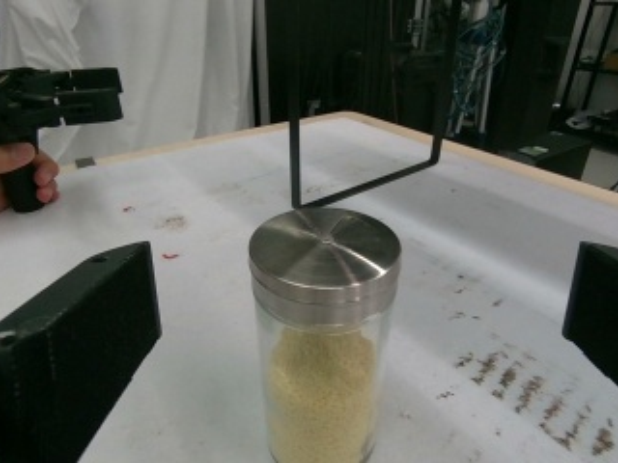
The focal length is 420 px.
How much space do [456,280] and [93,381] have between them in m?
0.253

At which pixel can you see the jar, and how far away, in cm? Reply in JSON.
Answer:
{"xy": [323, 326], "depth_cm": 12.3}

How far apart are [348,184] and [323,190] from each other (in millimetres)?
29

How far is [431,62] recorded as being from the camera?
1915 mm

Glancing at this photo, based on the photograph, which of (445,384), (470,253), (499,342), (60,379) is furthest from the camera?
(470,253)

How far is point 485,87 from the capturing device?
87.28 inches

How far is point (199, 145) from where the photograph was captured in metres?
0.526

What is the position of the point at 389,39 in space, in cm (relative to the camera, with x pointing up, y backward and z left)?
(60.2, -129.9, -25.1)

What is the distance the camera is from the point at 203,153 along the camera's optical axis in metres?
0.503

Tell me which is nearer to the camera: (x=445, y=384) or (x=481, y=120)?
(x=445, y=384)

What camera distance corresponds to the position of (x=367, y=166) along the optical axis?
1.521 ft

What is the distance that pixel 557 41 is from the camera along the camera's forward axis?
6.675 feet

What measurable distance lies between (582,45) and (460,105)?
1.150 m

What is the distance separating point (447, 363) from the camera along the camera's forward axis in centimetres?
21.9

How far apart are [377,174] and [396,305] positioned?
21.4 cm

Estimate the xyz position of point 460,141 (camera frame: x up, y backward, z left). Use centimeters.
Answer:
(52.4, -241.2, -88.4)

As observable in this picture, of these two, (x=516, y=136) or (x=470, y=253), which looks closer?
(x=470, y=253)

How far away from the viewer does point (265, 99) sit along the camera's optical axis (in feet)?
6.395
